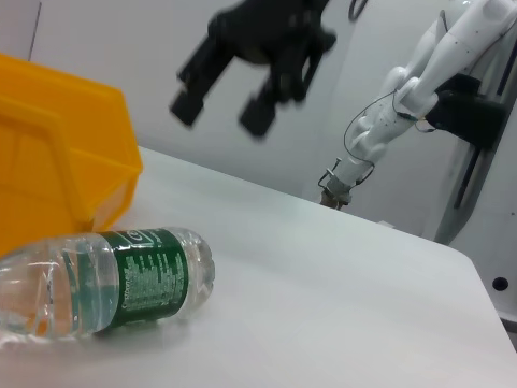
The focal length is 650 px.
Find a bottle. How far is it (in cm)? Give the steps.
Position in the image: (89, 283)
Edges: (64, 238), (77, 335)
Apparent size = √((77 - 64)² + (335 - 238)²) = 98 px
Actual size ≈ 5.6 cm
Depth = focal length · actual size / apparent size = 650 · 5.6 / 98 = 37.1 cm
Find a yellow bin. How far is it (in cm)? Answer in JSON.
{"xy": [41, 162], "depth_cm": 42.5}
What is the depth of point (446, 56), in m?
1.859
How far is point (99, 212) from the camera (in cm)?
46.3
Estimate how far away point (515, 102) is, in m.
1.927
